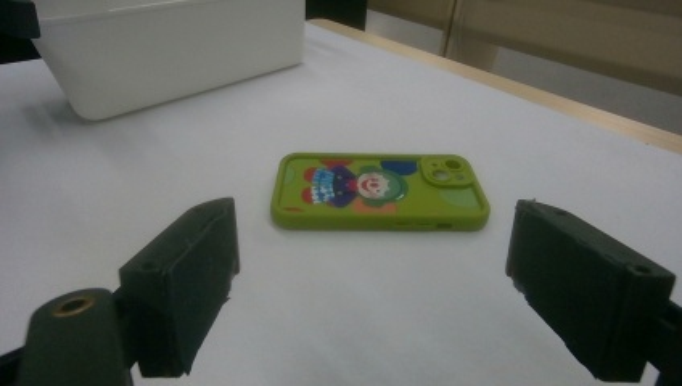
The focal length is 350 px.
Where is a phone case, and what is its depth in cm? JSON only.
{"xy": [410, 192], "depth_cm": 25.2}
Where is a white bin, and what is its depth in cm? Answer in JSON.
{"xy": [135, 53], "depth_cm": 32.2}
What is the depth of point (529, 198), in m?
0.27
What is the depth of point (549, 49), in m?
1.47
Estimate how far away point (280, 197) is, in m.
0.25
